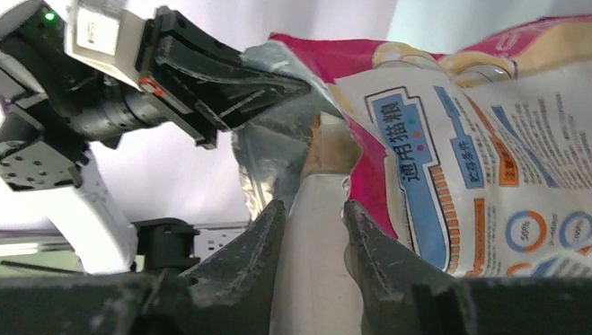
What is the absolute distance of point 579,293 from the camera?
0.032 meters

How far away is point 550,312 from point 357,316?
67 millimetres

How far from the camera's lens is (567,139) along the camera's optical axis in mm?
235

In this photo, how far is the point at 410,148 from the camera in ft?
0.687

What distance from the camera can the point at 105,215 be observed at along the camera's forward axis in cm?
44.0

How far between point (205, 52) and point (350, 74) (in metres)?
0.121

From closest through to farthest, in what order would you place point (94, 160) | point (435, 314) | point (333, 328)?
point (435, 314) < point (333, 328) < point (94, 160)

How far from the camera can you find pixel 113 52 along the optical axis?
0.251m

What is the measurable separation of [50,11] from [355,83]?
234mm

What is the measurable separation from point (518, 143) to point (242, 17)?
0.558 m

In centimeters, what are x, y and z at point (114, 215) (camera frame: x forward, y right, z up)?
(45.9, -20.9, -5.6)

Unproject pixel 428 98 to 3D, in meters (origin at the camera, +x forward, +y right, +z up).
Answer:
(0.219, 0.076, 0.040)

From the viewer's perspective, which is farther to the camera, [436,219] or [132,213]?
[132,213]

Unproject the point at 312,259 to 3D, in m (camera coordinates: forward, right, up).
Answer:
(0.122, 0.005, -0.029)

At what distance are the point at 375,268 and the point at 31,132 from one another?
0.348 metres

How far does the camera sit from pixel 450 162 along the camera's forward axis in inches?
7.99

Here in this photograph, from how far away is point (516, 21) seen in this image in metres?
0.420

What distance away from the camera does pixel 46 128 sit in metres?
0.331

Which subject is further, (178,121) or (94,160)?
(94,160)

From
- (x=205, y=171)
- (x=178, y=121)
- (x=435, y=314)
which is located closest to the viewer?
(x=435, y=314)

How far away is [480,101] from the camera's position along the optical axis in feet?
0.777

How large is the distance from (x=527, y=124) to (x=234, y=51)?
0.214m
